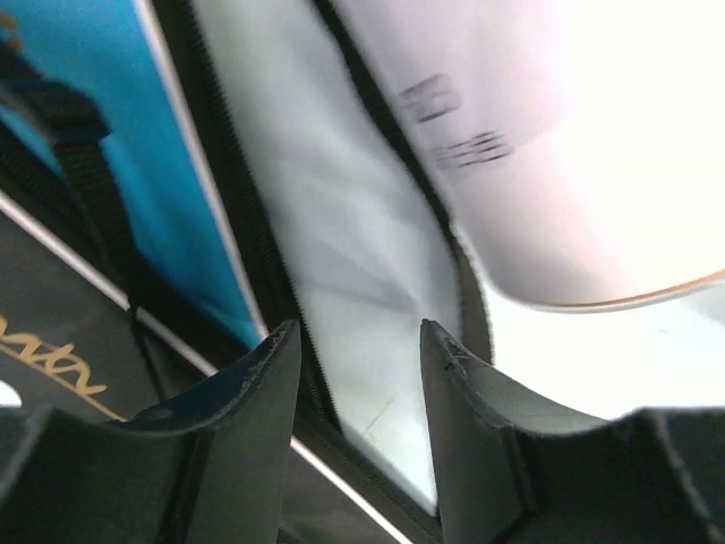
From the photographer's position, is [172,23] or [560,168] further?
[172,23]

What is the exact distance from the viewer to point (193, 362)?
16.3 centimetres

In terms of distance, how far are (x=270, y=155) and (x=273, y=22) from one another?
0.127 ft

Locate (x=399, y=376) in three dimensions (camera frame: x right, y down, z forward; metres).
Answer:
(0.014, 0.042, 0.182)

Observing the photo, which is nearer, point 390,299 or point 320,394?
point 390,299

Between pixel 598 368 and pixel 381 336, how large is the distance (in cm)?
8.2

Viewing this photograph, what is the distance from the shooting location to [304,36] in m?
0.124

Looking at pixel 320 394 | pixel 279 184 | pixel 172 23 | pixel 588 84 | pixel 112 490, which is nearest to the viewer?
pixel 112 490

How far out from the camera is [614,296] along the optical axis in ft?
0.259

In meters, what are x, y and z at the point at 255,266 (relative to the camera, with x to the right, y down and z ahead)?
(-0.039, -0.003, 0.154)

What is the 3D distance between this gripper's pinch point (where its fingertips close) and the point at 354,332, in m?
0.026

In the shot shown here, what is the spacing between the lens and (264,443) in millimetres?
93

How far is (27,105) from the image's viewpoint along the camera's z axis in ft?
0.383

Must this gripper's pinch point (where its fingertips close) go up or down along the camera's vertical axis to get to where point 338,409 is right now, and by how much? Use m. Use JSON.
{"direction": "down", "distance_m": 0.042}

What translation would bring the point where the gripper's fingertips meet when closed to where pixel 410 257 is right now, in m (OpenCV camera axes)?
(0.017, -0.024, 0.004)

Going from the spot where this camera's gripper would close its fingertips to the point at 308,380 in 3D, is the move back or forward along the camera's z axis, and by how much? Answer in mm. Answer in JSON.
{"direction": "forward", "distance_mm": 33}

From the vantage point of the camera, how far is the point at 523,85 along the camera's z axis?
0.225 feet

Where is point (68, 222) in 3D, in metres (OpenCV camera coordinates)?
(-0.101, -0.018, 0.149)

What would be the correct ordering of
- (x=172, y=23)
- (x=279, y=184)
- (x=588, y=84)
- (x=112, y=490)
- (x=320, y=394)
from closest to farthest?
(x=112, y=490) → (x=588, y=84) → (x=172, y=23) → (x=279, y=184) → (x=320, y=394)

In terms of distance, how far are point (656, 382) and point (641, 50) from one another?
139 millimetres

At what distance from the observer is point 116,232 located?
5.53 inches

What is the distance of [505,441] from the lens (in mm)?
60

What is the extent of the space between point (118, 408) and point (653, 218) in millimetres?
191

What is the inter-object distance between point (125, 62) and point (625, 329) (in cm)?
18.0

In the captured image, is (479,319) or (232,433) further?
(479,319)

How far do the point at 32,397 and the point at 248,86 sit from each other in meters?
0.158

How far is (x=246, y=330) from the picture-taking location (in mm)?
170
